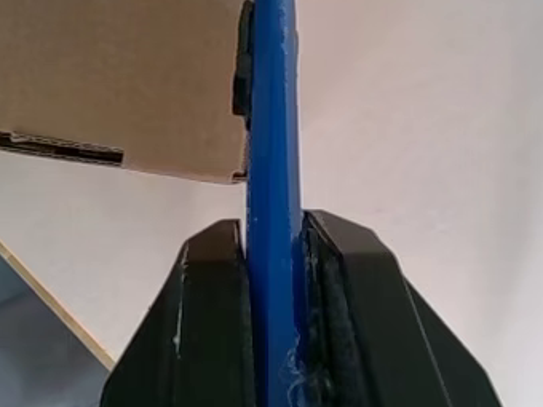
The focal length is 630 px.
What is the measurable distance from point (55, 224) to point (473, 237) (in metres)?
0.139

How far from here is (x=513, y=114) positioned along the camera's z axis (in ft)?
0.642

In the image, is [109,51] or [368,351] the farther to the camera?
[109,51]

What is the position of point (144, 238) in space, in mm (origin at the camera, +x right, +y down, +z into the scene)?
(-43, 12, 212)

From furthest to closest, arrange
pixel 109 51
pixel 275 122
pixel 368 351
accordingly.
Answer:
1. pixel 109 51
2. pixel 275 122
3. pixel 368 351

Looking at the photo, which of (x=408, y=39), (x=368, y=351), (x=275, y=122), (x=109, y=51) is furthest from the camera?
(x=408, y=39)

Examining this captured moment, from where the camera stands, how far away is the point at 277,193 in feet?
0.267

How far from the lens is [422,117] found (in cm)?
19.8

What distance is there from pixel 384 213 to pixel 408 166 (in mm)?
17

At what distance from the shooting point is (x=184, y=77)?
14.2 cm

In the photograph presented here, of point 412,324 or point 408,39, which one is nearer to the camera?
point 412,324

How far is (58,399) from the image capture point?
15.64 inches

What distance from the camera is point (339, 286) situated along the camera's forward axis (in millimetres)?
72

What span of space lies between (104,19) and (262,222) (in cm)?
8.6

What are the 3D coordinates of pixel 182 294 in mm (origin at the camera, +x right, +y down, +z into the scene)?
(-10, 10, 70)

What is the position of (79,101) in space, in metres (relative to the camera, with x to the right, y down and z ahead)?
(-0.045, -0.024, 0.144)

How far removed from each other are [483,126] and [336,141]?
4.5 centimetres

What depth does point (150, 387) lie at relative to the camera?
6.2cm

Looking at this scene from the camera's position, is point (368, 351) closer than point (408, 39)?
Yes

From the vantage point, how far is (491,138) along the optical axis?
0.197 metres

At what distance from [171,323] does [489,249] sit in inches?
6.15

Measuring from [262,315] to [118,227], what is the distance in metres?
0.150

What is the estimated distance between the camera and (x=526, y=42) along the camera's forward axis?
19.2 centimetres
